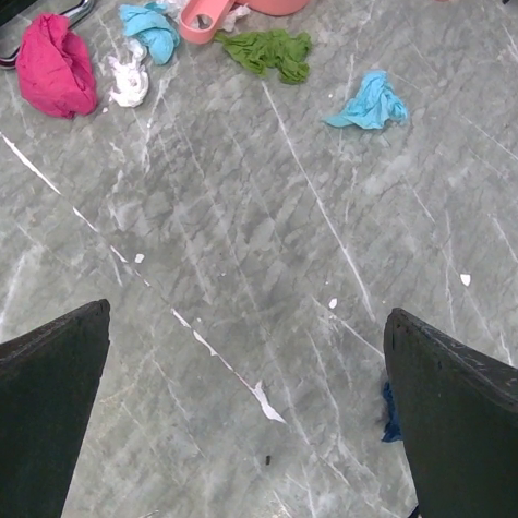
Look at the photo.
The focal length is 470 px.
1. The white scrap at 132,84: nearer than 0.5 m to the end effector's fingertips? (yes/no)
Yes.
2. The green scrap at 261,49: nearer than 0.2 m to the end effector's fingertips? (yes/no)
No.
